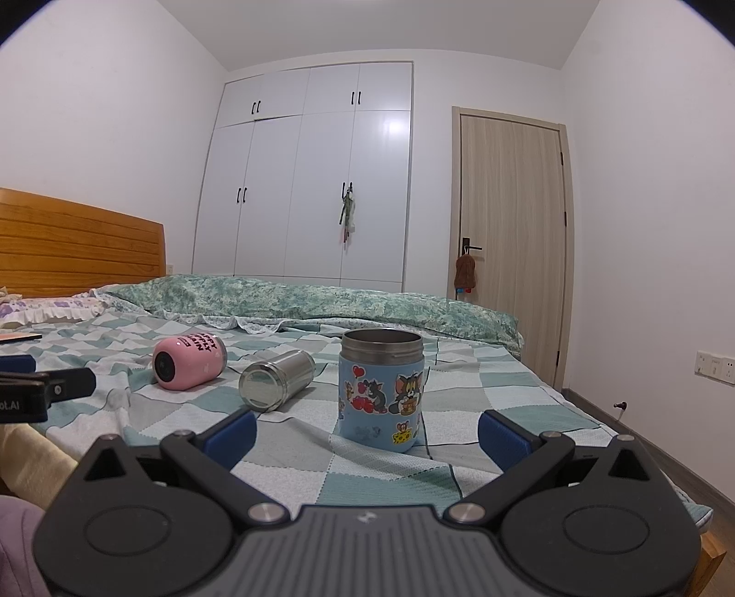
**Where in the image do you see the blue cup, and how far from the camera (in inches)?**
382,390, 11.8 inches

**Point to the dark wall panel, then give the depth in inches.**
This photo doesn't show any dark wall panel.

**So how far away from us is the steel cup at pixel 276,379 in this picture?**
Maybe 16.2 inches.

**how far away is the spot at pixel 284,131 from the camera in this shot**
The camera is 93.9 inches from the spot at pixel 284,131.

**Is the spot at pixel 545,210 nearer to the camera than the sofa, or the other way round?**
I don't see the sofa anywhere in the frame.

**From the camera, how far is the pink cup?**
The depth is 17.9 inches.

